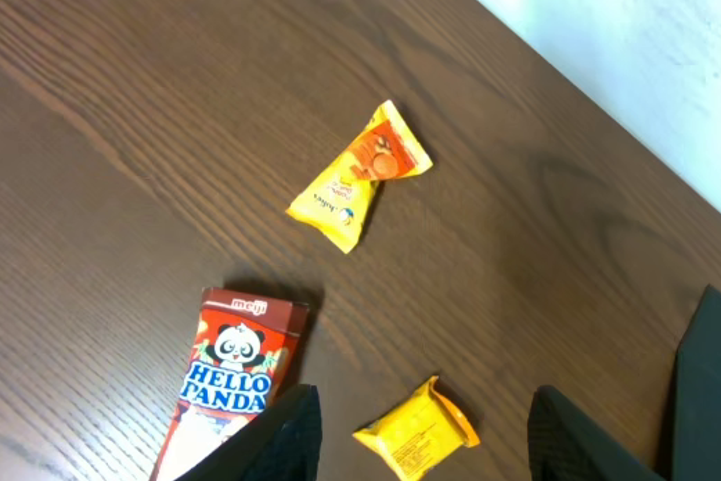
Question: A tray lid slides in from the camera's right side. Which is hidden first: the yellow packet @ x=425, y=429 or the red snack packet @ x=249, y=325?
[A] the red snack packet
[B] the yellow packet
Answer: B

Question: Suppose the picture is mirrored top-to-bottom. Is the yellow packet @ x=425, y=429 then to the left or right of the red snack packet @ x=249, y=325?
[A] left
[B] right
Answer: B

